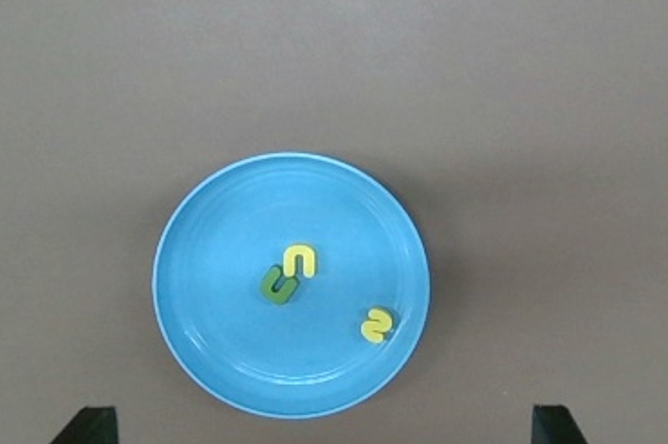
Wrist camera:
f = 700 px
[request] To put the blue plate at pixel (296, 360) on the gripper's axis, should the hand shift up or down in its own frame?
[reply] Down
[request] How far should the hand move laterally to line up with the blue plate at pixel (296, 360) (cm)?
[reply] 4.7 cm left
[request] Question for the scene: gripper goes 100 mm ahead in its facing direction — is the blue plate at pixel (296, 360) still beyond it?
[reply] Yes
